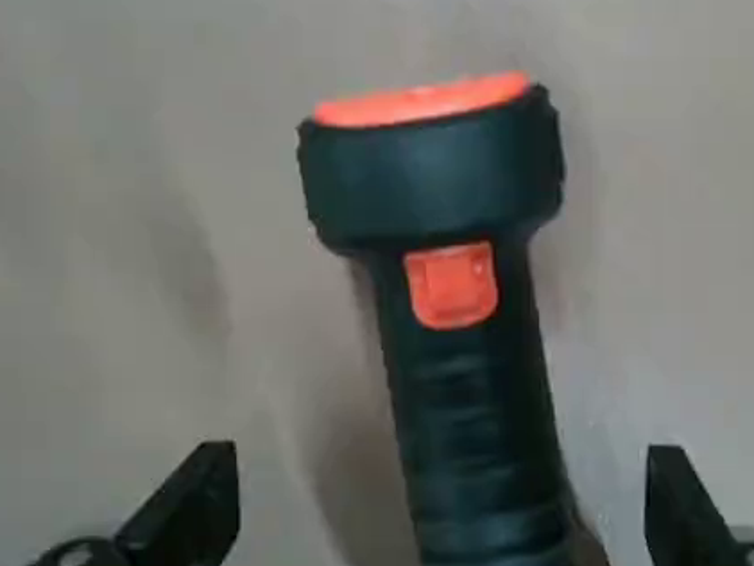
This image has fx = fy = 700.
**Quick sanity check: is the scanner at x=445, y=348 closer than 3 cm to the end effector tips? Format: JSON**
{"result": false}

